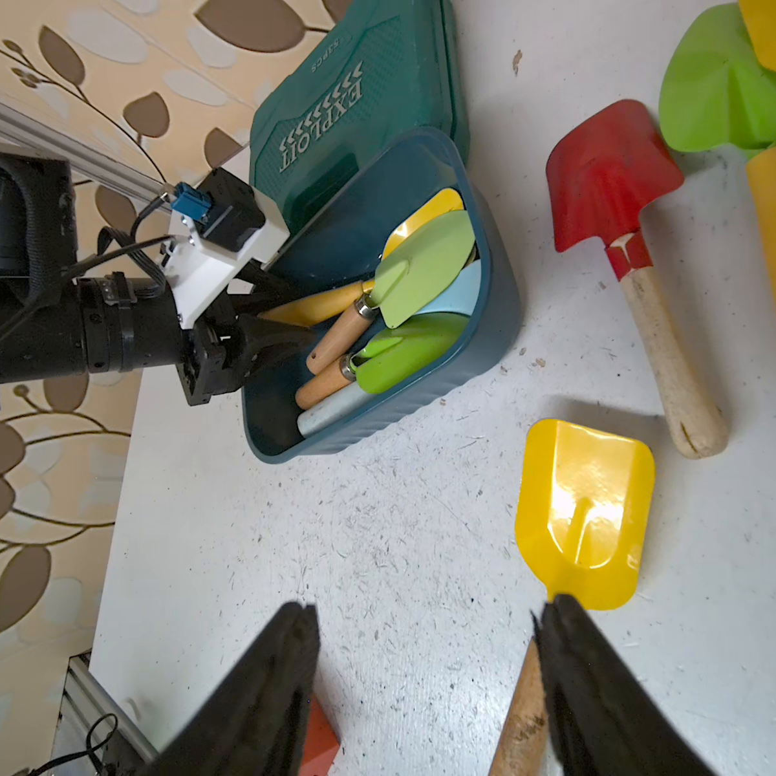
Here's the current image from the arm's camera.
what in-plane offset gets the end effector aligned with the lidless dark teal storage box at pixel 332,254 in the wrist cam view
7.3 cm left; 1.4 cm up.
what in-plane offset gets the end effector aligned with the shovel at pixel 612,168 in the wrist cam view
10.3 cm right; 7.8 cm up.
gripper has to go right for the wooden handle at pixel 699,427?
Yes.
